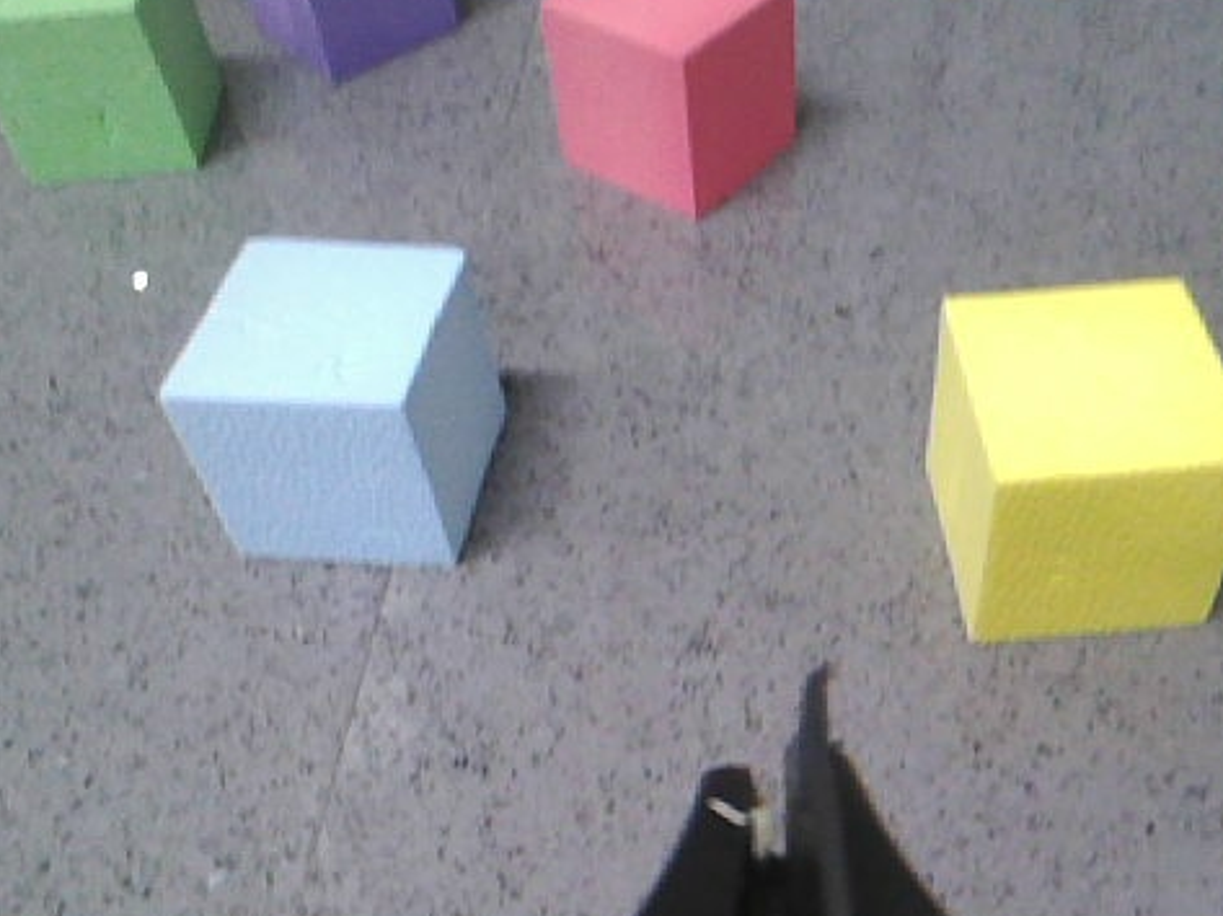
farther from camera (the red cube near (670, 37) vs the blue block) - The red cube.
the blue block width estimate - 92 mm.
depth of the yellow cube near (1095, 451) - 278 mm.
